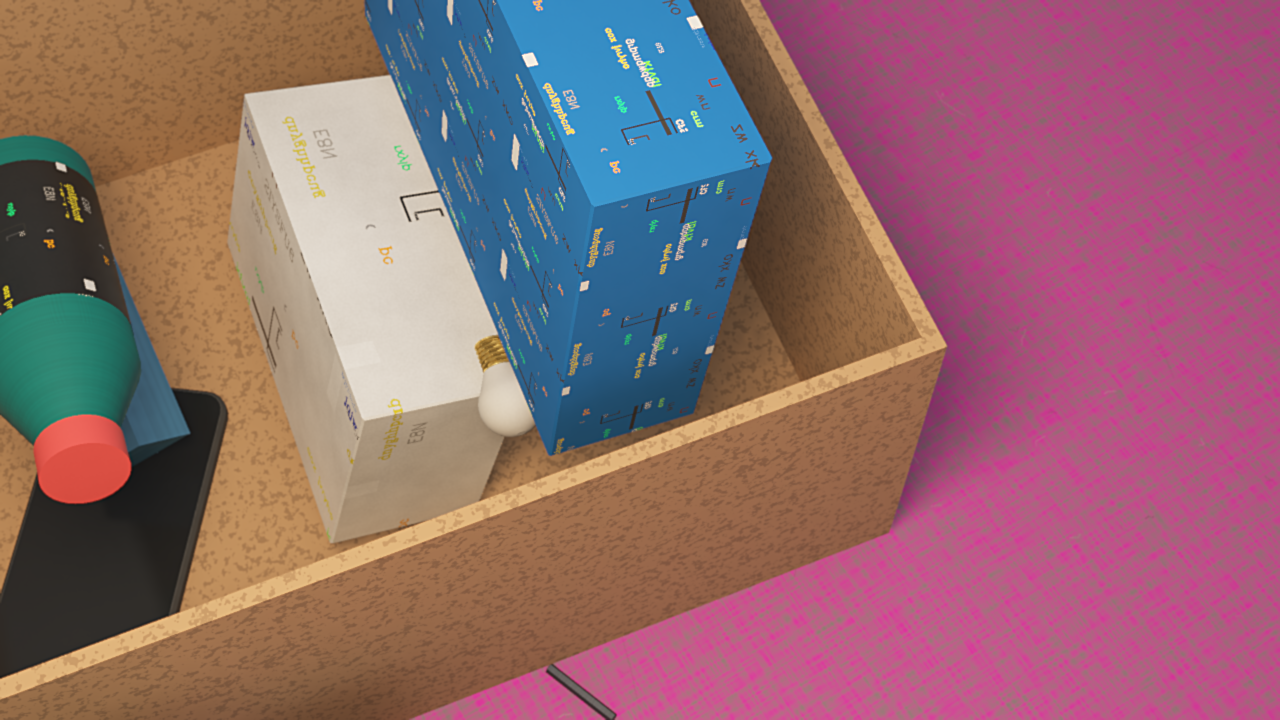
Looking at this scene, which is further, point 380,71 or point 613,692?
point 380,71

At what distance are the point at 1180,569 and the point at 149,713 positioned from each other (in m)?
0.414

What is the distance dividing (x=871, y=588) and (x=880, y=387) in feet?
0.518

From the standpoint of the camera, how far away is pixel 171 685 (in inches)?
22.78

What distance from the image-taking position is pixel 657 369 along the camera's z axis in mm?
600

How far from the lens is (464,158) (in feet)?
2.054

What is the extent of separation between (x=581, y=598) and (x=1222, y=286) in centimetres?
33.5

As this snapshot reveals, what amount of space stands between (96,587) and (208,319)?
13.3cm

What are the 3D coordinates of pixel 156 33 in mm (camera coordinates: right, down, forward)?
(-206, -139, 747)

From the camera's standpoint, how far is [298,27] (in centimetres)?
77.8

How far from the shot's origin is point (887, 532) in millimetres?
736

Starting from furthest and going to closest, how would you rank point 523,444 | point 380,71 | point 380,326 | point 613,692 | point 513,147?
point 380,71
point 523,444
point 613,692
point 380,326
point 513,147

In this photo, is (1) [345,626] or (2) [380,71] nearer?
(1) [345,626]

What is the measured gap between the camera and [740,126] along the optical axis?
1.702 ft

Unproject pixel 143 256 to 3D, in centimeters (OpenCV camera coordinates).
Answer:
(-22.6, -4.7, 80.0)

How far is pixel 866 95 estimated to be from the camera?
83.9 cm

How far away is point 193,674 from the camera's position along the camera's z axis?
0.578m
